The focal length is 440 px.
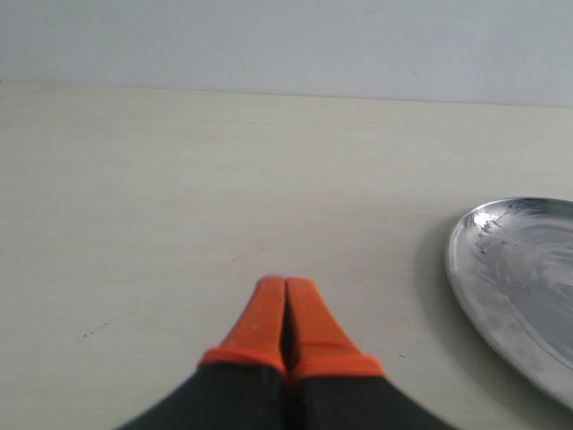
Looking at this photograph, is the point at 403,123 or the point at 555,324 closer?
the point at 555,324

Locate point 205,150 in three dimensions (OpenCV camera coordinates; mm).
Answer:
(-94, -75, 512)

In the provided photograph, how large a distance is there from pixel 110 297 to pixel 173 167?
0.18 m

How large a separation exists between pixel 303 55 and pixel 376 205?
0.28 metres

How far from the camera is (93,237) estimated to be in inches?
15.10

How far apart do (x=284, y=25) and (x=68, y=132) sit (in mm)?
307

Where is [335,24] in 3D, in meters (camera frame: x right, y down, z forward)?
(0.066, -0.257, 0.593)

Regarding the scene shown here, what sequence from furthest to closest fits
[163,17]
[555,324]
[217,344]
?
[163,17] > [555,324] > [217,344]

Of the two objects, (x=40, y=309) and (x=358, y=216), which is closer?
(x=40, y=309)

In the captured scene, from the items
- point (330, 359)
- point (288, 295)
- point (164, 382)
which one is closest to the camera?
point (330, 359)

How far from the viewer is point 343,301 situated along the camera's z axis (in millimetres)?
346

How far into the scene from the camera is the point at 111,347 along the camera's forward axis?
0.30 meters

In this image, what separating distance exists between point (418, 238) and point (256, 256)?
152 millimetres

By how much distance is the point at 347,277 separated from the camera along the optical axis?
0.37 metres

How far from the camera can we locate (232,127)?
0.56 meters

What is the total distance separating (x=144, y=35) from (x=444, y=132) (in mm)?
422

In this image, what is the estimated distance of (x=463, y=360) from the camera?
0.31m

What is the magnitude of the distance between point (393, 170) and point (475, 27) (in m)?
0.27

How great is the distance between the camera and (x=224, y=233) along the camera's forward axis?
1.308 feet

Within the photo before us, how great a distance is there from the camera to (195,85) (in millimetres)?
637

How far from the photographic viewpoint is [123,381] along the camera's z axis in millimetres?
284

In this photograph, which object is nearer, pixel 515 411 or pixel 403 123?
pixel 515 411

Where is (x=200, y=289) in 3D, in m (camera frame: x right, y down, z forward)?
(-0.067, 0.058, 0.346)
